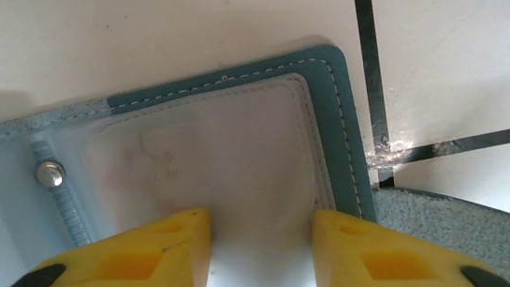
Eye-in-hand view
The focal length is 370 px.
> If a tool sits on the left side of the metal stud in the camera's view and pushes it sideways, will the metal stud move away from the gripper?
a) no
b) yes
a
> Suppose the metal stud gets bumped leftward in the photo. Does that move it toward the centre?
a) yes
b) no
b
